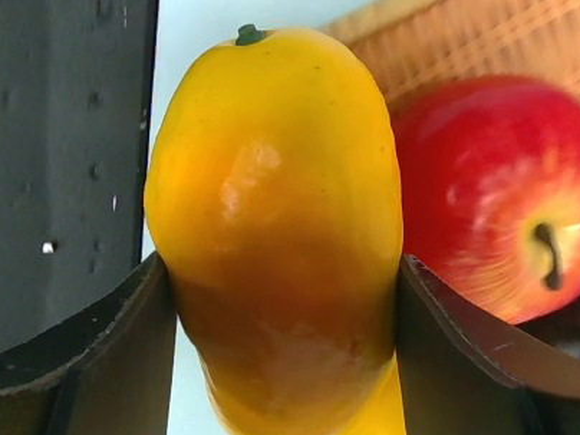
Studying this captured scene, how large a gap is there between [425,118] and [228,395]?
3.79 inches

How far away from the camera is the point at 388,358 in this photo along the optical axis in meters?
0.14

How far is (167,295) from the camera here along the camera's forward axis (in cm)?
12.3

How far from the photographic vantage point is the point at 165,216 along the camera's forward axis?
0.12 metres

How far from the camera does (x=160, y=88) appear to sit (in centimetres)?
19.9

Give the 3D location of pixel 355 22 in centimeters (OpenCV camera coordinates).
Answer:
(2.2, -6.7, 18.9)

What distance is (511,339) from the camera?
0.09 meters

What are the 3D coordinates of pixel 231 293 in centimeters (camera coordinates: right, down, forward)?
(-1.2, 1.6, 11.9)

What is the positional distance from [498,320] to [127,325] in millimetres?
64

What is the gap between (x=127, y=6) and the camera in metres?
0.19

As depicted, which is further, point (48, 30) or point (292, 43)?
point (48, 30)

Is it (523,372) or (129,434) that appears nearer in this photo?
(523,372)

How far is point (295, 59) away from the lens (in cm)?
11.6

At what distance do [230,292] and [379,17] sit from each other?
0.12 meters

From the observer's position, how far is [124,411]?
9.3cm

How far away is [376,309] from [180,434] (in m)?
0.15

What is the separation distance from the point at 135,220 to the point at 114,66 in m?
0.06

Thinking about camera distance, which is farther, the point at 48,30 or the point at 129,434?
the point at 48,30

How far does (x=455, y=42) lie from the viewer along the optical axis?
0.668 ft

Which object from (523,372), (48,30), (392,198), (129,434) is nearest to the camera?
(523,372)

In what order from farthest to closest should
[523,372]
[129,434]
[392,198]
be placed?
[392,198] > [129,434] > [523,372]

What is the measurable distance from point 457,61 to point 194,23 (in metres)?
0.10

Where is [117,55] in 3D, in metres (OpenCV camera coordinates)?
(-0.060, -0.056, 0.192)
